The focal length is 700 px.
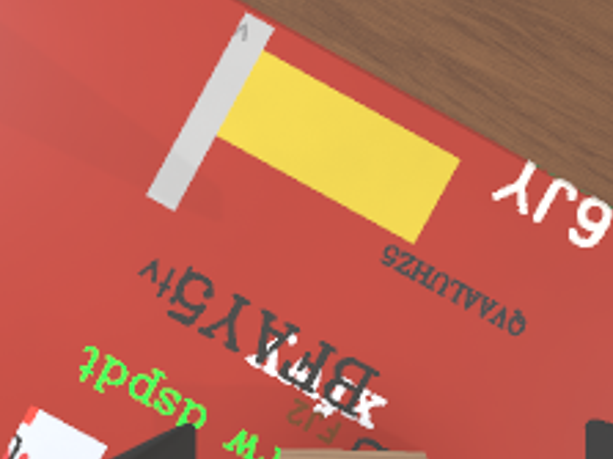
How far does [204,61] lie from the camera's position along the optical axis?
10.97 inches

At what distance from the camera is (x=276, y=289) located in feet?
0.909

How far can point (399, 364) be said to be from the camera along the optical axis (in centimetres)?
27.5

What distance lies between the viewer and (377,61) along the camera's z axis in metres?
1.122
